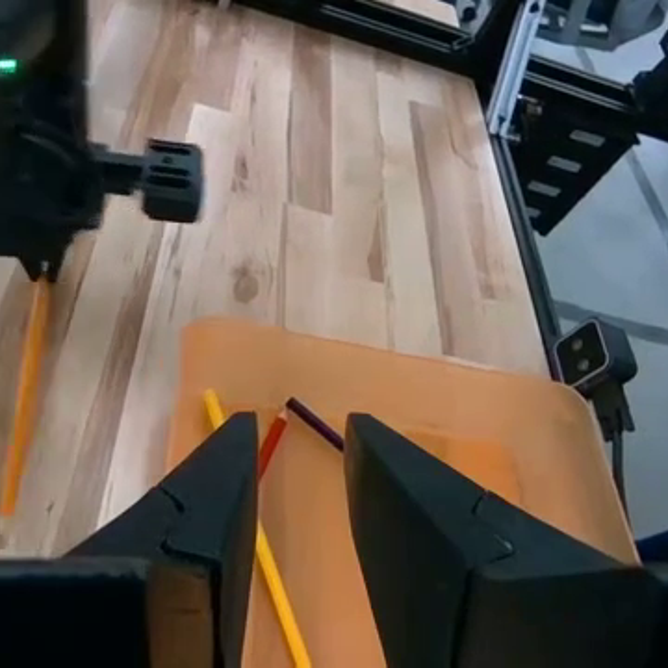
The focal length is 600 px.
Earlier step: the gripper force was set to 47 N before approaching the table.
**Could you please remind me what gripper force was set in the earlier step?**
47 N

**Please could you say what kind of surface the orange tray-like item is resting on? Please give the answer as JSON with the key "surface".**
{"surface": "wooden tabletop"}

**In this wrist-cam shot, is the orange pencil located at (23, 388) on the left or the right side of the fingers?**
Left

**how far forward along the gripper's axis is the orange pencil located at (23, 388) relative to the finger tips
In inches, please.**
About 8.5 inches

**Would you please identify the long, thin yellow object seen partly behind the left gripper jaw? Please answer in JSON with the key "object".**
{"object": "pencil"}

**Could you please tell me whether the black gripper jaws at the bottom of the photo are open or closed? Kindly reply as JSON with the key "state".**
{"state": "open"}

